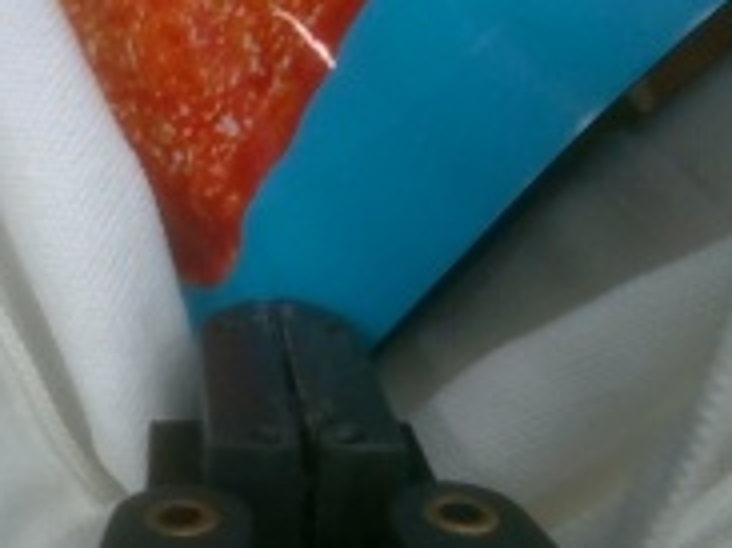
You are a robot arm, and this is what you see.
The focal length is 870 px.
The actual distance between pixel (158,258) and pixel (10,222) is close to 0.7 inches.
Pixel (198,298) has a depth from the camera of 3.9 inches.
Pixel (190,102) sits 4.3 inches from the camera.
